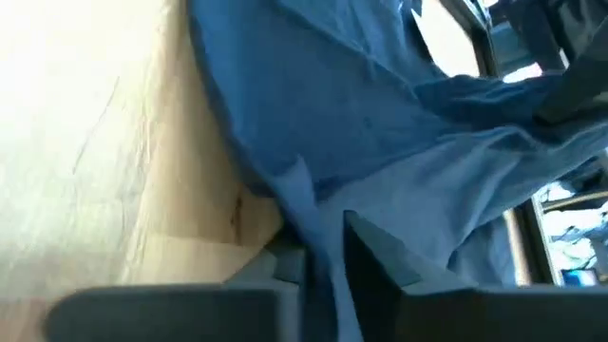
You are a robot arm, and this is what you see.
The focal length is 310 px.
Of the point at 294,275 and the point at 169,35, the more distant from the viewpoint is the point at 169,35.
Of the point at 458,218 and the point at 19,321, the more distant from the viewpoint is the point at 458,218.
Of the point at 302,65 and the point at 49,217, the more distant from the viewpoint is the point at 302,65.
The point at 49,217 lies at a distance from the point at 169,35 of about 6.7 cm.
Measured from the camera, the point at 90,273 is 7.3 cm away.
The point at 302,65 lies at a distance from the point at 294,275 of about 11.2 cm.
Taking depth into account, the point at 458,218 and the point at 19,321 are 19.4 cm apart.
